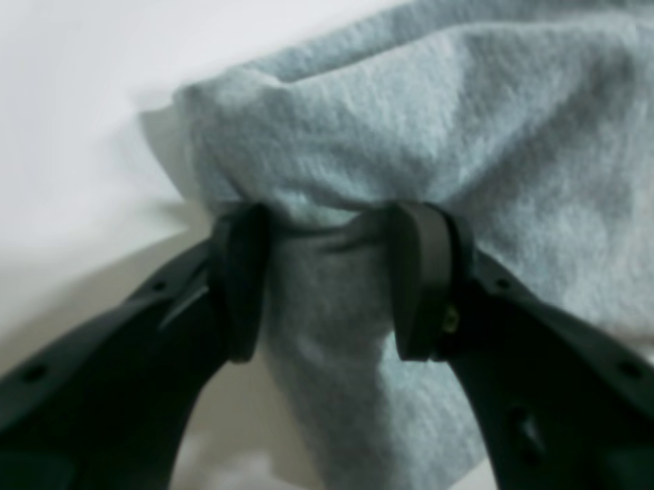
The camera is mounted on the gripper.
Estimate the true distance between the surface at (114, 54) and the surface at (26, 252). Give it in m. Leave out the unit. 0.064
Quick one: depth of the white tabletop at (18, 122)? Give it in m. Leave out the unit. 0.108
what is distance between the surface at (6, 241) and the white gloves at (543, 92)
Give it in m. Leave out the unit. not visible
